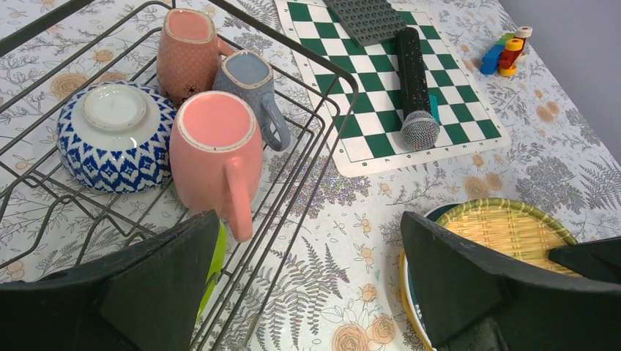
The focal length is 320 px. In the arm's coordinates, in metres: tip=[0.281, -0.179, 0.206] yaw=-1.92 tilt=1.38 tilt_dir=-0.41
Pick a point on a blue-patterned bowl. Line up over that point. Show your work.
Blue-patterned bowl: at (117, 116)
Where the gripper would land: (252, 286)
Gap right in the image: about -0.137 m
Gap up in the image: about 0.119 m
Image right, in the arm's axes = (cos(yaw), sin(yaw)) = (cos(-1.92), sin(-1.92)) = (-0.342, -0.940)
Image up, in the arm's axes = (-sin(yaw), cos(yaw)) = (0.940, -0.342)
Move = gap right * image right + gap up * image up = -0.137 * (-0.342, -0.940) + 0.119 * (0.940, -0.342) = (0.159, 0.088) m
Target = tip + move = (0.281, -0.179) + (0.159, 0.088) = (0.440, -0.091) m
Length of the move = sqrt(0.159^2 + 0.088^2) = 0.182 m
Lined up before moving (within 0.02 m)? 0.182 >= 0.02, so no
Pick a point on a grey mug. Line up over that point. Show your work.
Grey mug: at (244, 77)
Where the gripper would land: (252, 286)
Gap right in the image: about -0.037 m
Gap up in the image: about 0.159 m
Image right, in the arm's axes = (cos(yaw), sin(yaw)) = (cos(-1.92), sin(-1.92)) = (-0.342, -0.940)
Image up, in the arm's axes = (-sin(yaw), cos(yaw)) = (0.940, -0.342)
Move = gap right * image right + gap up * image up = -0.037 * (-0.342, -0.940) + 0.159 * (0.940, -0.342) = (0.162, -0.020) m
Target = tip + move = (0.281, -0.179) + (0.162, -0.020) = (0.443, -0.199) m
Length of the move = sqrt(0.162^2 + (-0.020)^2) = 0.163 m
Lined up before moving (within 0.02 m)? 0.163 >= 0.02, so no
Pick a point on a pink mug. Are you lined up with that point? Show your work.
Pink mug: at (216, 144)
Where the gripper would land: (252, 286)
Gap right in the image: about -0.049 m
Gap up in the image: about 0.075 m
Image right, in the arm's axes = (cos(yaw), sin(yaw)) = (cos(-1.92), sin(-1.92)) = (-0.342, -0.940)
Image up, in the arm's axes = (-sin(yaw), cos(yaw)) = (0.940, -0.342)
Move = gap right * image right + gap up * image up = -0.049 * (-0.342, -0.940) + 0.075 * (0.940, -0.342) = (0.087, 0.020) m
Target = tip + move = (0.281, -0.179) + (0.087, 0.020) = (0.368, -0.159) m
Length of the move = sqrt(0.087^2 + 0.020^2) = 0.089 m
Lined up (within 0.02 m)? 0.089 >= 0.02, so no
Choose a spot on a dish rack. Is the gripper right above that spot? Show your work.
Dish rack: at (212, 336)
Where the gripper would land: (252, 286)
Gap right in the image: about -0.032 m
Gap up in the image: about -0.046 m
Image right, in the arm's axes = (cos(yaw), sin(yaw)) = (cos(-1.92), sin(-1.92)) = (-0.342, -0.940)
Image up, in the arm's axes = (-sin(yaw), cos(yaw)) = (0.940, -0.342)
Move = gap right * image right + gap up * image up = -0.032 * (-0.342, -0.940) + (-0.046) * (0.940, -0.342) = (-0.032, 0.046) m
Target = tip + move = (0.281, -0.179) + (-0.032, 0.046) = (0.249, -0.133) m
Length of the move = sqrt((-0.032)^2 + 0.046^2) = 0.056 m
Lined up (within 0.02 m)? 0.056 >= 0.02, so no
